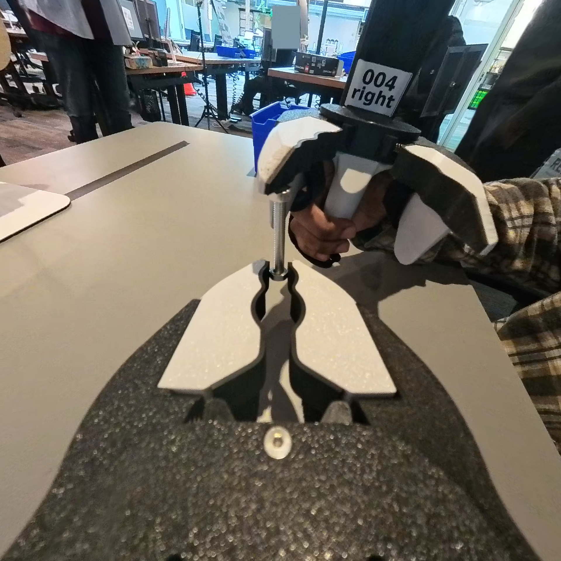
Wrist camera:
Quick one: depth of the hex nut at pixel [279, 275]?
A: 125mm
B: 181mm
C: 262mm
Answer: A
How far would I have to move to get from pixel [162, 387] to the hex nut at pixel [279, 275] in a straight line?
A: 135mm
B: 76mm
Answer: B
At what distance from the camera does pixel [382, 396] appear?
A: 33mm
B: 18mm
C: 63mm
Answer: C
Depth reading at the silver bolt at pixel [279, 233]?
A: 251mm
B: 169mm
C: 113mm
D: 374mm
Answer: C
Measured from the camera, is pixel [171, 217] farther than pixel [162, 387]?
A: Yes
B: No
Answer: A
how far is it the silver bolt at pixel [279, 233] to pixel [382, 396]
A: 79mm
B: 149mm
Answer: A
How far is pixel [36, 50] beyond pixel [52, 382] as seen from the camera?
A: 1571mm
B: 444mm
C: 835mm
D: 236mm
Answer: A
